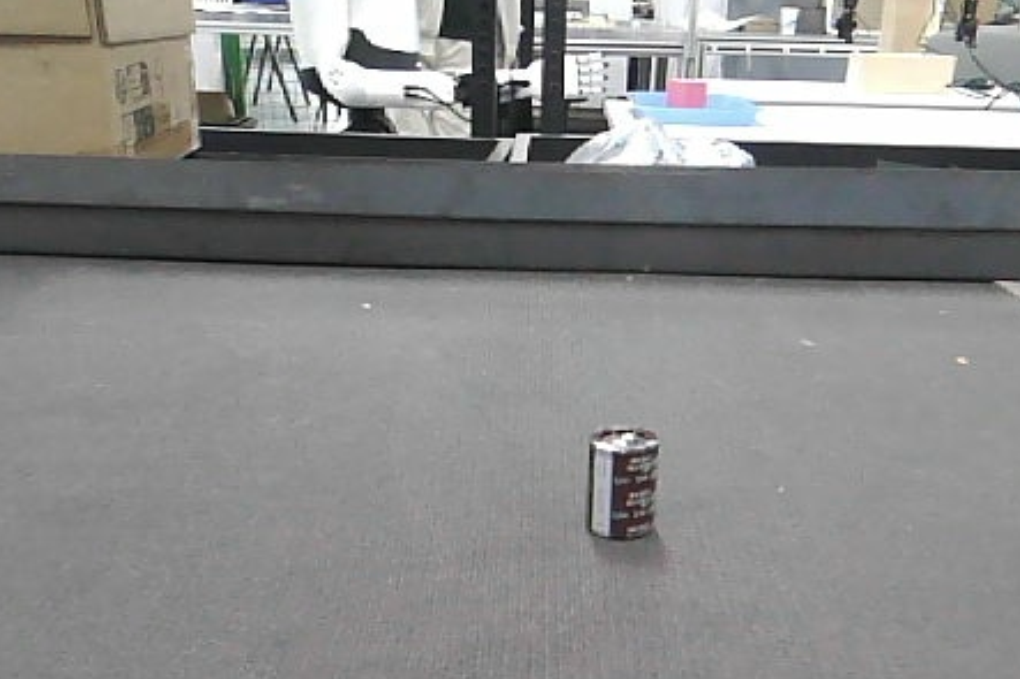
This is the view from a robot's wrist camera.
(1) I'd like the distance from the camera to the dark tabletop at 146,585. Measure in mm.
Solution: Roughly 449 mm
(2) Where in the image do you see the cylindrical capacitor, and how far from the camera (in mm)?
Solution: 625,484, 478 mm
